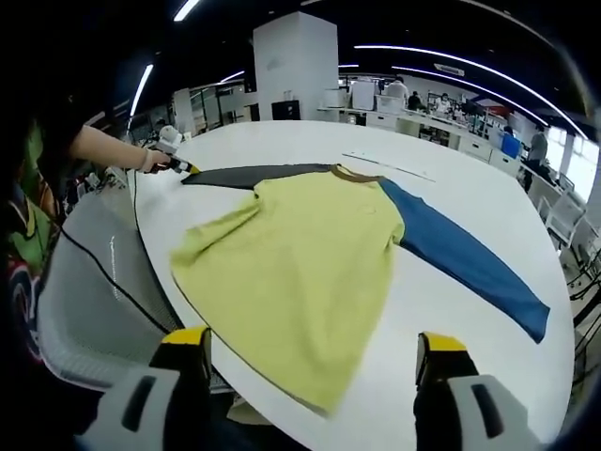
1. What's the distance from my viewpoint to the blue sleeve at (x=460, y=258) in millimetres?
231
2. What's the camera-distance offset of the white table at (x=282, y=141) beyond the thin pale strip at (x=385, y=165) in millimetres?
249
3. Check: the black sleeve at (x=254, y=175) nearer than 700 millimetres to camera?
Yes
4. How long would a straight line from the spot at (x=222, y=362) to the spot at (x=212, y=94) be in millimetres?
6556
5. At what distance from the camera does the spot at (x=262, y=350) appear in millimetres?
163
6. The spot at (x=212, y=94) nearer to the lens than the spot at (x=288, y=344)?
No
